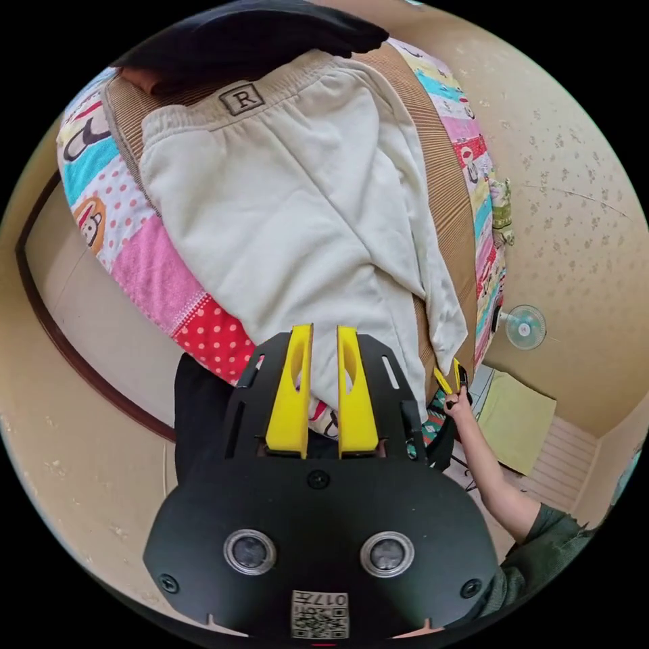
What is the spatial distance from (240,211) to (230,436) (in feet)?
0.611

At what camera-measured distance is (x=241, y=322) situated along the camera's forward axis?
187 millimetres

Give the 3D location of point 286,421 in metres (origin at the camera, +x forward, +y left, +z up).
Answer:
(0.069, 0.016, -0.035)

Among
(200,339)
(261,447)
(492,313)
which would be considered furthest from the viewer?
(492,313)

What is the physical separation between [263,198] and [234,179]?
37 mm

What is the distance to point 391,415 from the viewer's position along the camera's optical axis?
71 millimetres

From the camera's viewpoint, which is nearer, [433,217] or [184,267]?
[184,267]

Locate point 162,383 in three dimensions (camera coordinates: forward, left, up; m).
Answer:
(0.624, 0.708, -0.223)

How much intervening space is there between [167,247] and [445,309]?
0.545 metres

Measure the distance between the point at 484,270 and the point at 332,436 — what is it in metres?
0.942

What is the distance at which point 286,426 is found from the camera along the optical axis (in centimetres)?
6.7

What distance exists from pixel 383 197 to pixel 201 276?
0.245 metres

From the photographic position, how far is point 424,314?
424 mm

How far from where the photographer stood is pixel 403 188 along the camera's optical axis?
0.749 feet

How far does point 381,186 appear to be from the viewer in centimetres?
20.8

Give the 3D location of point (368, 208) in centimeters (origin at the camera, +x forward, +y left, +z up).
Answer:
(21.6, -5.6, 16.1)

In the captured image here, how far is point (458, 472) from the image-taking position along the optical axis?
1.378 meters

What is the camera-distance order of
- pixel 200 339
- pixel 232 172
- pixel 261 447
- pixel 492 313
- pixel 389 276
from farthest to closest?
pixel 492 313
pixel 389 276
pixel 200 339
pixel 232 172
pixel 261 447

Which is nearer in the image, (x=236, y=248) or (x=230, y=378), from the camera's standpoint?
(x=236, y=248)

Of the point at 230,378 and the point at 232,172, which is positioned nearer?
the point at 232,172

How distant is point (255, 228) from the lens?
0.163 m

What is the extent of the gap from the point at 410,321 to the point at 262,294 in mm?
287

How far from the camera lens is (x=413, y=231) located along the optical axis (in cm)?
26.2
